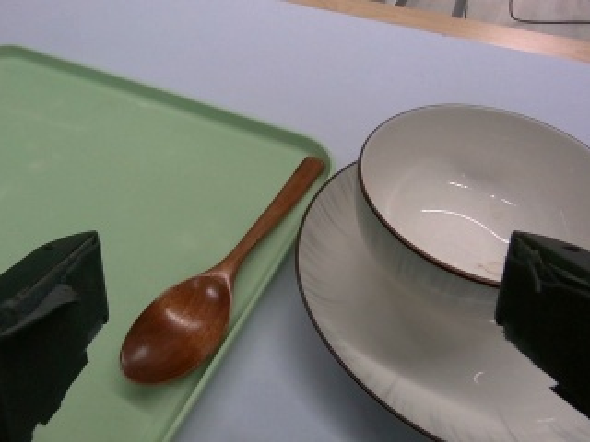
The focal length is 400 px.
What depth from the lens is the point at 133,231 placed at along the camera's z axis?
0.25 meters

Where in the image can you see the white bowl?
[498, 197]

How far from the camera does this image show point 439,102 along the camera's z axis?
35.1cm

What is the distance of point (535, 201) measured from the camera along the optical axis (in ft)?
0.71

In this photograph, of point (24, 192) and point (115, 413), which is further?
point (24, 192)

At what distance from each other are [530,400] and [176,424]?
15.9cm

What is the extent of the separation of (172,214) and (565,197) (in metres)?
0.22

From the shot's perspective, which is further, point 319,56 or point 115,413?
point 319,56

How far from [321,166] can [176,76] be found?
0.610 feet

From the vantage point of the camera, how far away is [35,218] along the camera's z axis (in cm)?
25.1

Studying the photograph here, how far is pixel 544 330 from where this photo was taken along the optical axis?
8.0 cm

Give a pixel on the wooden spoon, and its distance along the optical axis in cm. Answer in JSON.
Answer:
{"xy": [216, 280], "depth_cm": 21.2}

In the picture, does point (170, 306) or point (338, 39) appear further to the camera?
point (338, 39)

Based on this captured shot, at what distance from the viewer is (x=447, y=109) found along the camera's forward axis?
22.1cm

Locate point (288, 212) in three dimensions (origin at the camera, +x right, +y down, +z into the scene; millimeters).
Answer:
(-5, -5, 257)

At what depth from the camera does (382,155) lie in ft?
0.71

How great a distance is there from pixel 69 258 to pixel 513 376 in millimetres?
202

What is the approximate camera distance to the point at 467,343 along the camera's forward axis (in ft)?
0.68

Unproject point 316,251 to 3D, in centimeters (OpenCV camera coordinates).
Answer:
(1.1, 1.6, 21.9)
